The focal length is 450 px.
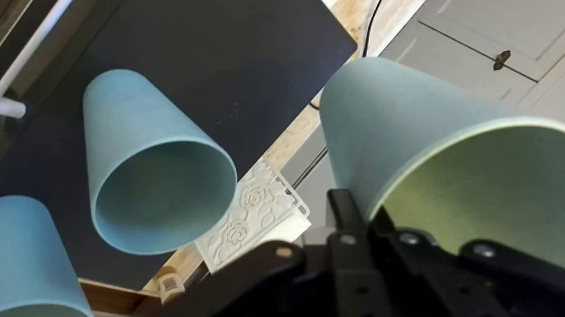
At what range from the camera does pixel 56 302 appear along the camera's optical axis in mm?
275

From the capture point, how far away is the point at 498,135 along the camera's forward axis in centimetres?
19.1

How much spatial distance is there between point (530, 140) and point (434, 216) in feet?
0.207

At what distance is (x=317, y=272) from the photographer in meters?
0.121

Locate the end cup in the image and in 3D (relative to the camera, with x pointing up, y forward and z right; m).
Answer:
[18,286], at (-0.078, 0.272, -0.161)

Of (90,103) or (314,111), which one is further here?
(314,111)

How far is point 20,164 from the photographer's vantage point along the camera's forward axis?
1.149ft

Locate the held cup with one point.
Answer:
[454, 153]

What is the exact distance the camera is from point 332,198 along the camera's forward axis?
161 mm

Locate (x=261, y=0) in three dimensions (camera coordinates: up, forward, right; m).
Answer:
(0.130, 0.374, -0.017)

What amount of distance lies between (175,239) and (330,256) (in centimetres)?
20.3

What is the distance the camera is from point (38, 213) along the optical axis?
0.355 metres

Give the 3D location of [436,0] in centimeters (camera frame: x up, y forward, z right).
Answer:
(67.9, 198.4, 66.3)

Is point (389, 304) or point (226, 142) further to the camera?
point (226, 142)

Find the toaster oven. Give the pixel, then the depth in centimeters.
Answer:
(244, 33), 38.2 centimeters

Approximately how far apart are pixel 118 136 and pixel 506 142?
0.193 m

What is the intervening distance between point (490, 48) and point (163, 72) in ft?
5.309

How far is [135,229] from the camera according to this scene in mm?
293

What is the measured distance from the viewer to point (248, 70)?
1.322ft
